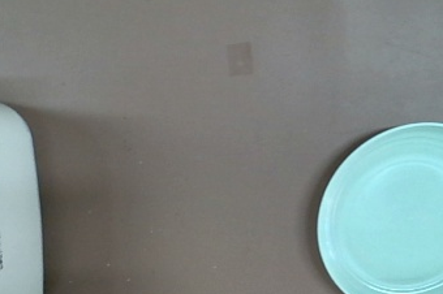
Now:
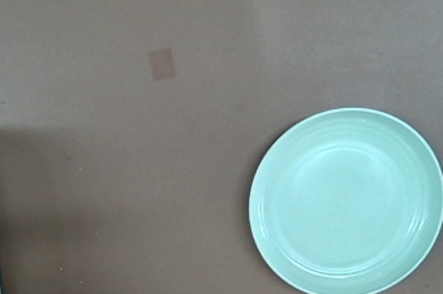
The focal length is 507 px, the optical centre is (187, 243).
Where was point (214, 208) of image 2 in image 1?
[277, 214]
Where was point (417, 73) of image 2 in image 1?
out of view
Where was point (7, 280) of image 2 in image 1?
[49, 272]
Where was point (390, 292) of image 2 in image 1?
out of view
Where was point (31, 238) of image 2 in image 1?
[80, 231]
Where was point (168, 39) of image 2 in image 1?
[249, 33]
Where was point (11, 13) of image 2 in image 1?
out of view
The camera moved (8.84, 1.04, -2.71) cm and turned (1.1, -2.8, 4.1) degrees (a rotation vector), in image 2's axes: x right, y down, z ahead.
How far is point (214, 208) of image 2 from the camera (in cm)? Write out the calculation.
In image 1: (277, 214)
Lens distortion: small
With the camera's turn undone = (277, 214) rotated by (-1.1, 2.8, -4.1) degrees = (301, 216)
Disparity in x = 301 - 214 = 87 px
Pixels from centre = 301 - 187 = 114 px
Depth = (focal length * move right - pixels from centre * move ahead) / disparity = (507 * 8.84 - 114 * (-2.71)) / 87 = (4481.88 - (-308.94)) / 87 = 4790.82 / 87 = 55.1 cm
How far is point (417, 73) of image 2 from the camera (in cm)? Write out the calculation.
In image 1: out of view, so can't triangulate
Estimated depth ~ 50.4 cm
